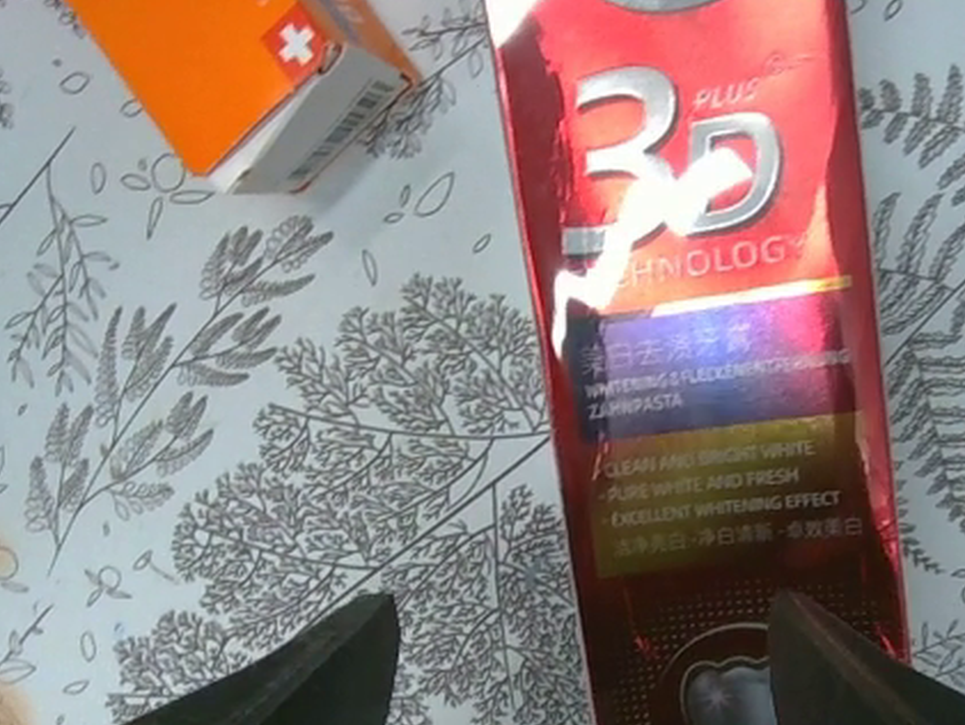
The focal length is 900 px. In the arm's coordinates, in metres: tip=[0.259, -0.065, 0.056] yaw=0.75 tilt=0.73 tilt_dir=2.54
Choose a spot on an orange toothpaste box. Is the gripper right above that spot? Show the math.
Orange toothpaste box: pixel (248, 42)
Where the gripper would land: (585, 605)
Offset right in the picture ≈ -0.061 m
Offset up in the picture ≈ 0.096 m
Picture right, in the arm's axes = (cos(yaw), sin(yaw)) = (cos(0.75), sin(0.75)) = (0.732, 0.682)
Picture up, in the arm's axes = (-sin(yaw), cos(yaw)) = (-0.682, 0.732)
Move = offset right × picture right + offset up × picture up = -0.061 × (0.732, 0.682) + 0.096 × (-0.682, 0.732) = (-0.110, 0.029) m
New position = tip + move = (0.259, -0.065) + (-0.110, 0.029) = (0.149, -0.036) m
Distance to move = √((-0.110)² + 0.029²) = 0.114 m
Lined up (within 0.02 m)? 0.114 ≥ 0.02, so no
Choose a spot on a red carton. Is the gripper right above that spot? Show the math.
Red carton: pixel (675, 69)
Where the gripper would land: (585, 605)
Offset right in the picture ≈ 0.014 m
Offset up in the picture ≈ 0.085 m
Picture right, in the arm's axes = (cos(yaw), sin(yaw)) = (cos(0.75), sin(0.75)) = (0.732, 0.682)
Picture up, in the arm's axes = (-sin(yaw), cos(yaw)) = (-0.682, 0.732)
Move = offset right × picture right + offset up × picture up = 0.014 × (0.732, 0.682) + 0.085 × (-0.682, 0.732) = (-0.048, 0.072) m
New position = tip + move = (0.259, -0.065) + (-0.048, 0.072) = (0.211, 0.007) m
Distance to move = √((-0.048)² + 0.072²) = 0.087 m
Lined up (within 0.02 m)? 0.087 ≥ 0.02, so no
